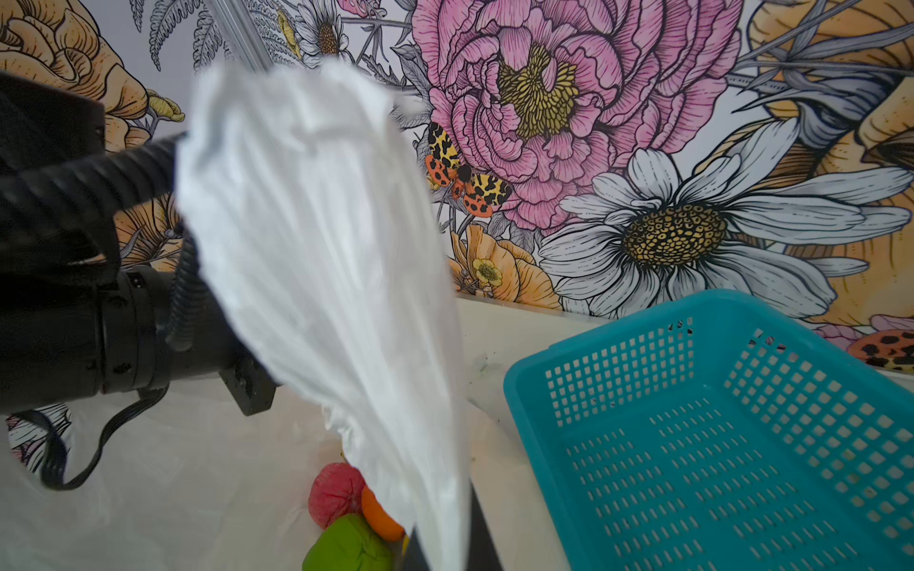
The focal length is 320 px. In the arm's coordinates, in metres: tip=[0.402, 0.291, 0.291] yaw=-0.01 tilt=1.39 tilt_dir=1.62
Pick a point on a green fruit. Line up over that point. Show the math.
Green fruit: pixel (350, 548)
Spot straight below the gripper: below the image
Error right in the image: about -0.167 m
Error up in the image: about 0.067 m
Image right, in the arm's axes = (cos(yaw), sin(yaw)) = (cos(-0.01), sin(-0.01)) = (1.000, -0.010)
Image up, in the arm's axes = (-sin(yaw), cos(yaw)) = (0.010, 1.000)
Move = error right * image right + error up * image up = -0.167 * (1.000, -0.010) + 0.067 * (0.010, 1.000) = (-0.166, 0.069) m
Goal = tip + move = (0.402, 0.291) + (-0.166, 0.069) = (0.236, 0.360) m
Length of the move = sqrt((-0.166)^2 + 0.069^2) = 0.180 m
Lined up before moving (within 0.02 m)? 0.180 >= 0.02, so no
